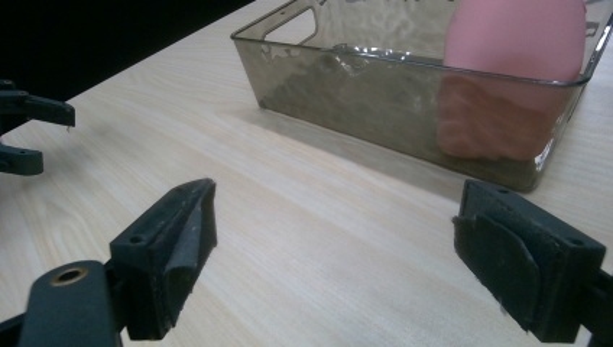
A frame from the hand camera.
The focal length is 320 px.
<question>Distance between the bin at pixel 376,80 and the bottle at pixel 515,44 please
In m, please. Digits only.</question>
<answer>0.077</answer>
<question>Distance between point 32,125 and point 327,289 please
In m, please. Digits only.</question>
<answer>0.491</answer>
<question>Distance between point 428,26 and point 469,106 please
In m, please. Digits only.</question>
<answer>0.182</answer>
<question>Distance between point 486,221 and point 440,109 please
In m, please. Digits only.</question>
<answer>0.123</answer>
